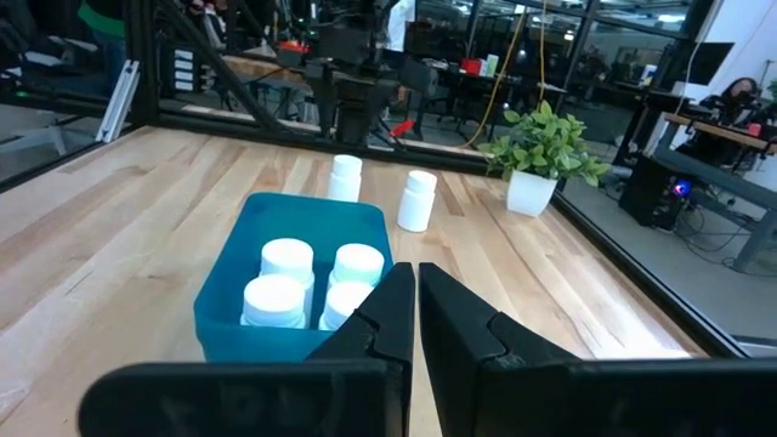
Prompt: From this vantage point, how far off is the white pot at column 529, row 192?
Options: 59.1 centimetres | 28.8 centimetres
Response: 59.1 centimetres

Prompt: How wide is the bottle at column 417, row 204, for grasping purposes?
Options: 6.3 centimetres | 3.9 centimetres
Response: 3.9 centimetres

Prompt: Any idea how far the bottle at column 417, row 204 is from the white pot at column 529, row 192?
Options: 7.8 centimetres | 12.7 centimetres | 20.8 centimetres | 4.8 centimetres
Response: 20.8 centimetres

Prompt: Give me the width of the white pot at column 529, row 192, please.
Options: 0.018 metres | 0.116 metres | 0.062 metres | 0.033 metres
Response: 0.062 metres

